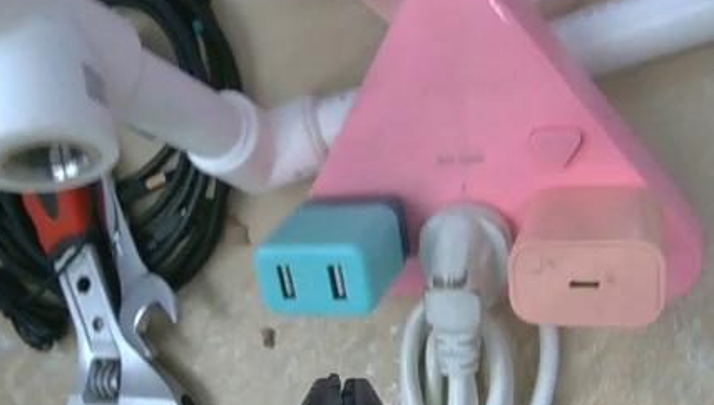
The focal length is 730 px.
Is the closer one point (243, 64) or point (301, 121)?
point (301, 121)

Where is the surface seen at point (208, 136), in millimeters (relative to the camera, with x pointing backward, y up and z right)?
(-271, 24, -55)

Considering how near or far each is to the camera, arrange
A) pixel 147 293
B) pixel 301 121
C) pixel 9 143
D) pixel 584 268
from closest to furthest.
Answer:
1. pixel 9 143
2. pixel 584 268
3. pixel 301 121
4. pixel 147 293

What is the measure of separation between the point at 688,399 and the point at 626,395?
21mm

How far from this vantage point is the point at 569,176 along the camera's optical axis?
0.783 ft

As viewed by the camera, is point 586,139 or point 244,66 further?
point 244,66

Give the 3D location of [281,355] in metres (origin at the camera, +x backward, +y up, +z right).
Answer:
(-0.315, -0.067, -0.033)

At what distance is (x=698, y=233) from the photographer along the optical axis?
0.24 meters

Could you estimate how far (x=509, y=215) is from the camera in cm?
25.0

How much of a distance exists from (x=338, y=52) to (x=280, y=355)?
13.8 centimetres

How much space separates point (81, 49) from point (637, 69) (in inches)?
7.93

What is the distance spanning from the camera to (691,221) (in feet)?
0.80

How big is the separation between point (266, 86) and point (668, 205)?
189mm

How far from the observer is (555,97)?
0.23 meters

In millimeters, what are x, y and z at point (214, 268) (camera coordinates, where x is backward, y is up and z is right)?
(-336, -31, -66)

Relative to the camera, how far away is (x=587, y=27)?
0.882 ft

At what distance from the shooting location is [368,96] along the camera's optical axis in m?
0.25

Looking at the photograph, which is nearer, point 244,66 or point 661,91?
point 661,91

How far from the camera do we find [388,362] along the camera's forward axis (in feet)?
0.97

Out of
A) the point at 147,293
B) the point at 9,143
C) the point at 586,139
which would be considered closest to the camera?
the point at 9,143

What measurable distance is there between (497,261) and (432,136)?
0.05m

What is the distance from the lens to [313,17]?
1.131 ft

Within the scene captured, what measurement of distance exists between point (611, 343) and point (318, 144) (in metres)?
0.14
